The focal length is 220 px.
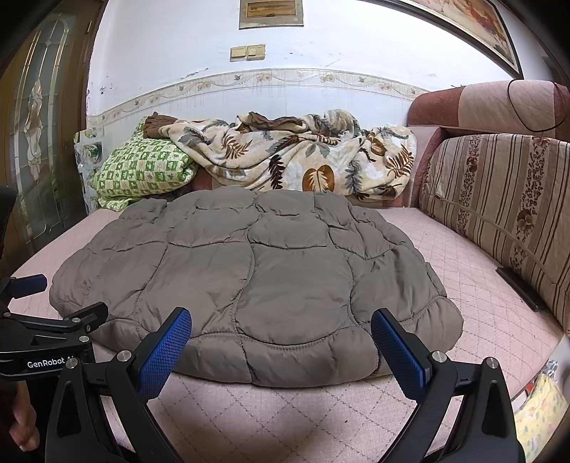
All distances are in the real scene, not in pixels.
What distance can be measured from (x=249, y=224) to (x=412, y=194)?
0.760 meters

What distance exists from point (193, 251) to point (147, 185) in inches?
26.07

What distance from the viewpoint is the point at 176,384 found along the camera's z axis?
0.559 ft

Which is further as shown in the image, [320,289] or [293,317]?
[320,289]

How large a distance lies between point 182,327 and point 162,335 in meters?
0.018

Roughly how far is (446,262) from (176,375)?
1.671 ft

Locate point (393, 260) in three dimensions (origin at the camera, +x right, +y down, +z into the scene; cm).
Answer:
(12.7, 1.7, 22.7)

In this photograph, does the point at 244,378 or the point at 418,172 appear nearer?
the point at 244,378

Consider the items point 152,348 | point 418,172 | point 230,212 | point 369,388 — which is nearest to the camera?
point 152,348

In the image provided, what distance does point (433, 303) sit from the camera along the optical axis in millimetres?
165

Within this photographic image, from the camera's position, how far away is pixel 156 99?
0.846 metres

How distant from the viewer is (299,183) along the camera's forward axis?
0.714 metres

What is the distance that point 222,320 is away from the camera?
0.163 meters

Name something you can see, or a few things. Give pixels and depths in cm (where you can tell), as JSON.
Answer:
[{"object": "striped cushion", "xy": [499, 199]}, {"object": "green checked pillow", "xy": [139, 167], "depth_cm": 65.1}, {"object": "leaf-print blanket", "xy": [292, 157], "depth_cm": 71.8}]

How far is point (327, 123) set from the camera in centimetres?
79.2

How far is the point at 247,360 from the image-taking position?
5.87 inches

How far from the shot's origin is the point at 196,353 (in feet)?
0.494

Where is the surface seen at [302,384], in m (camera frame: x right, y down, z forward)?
(0.018, 0.116, 0.157)
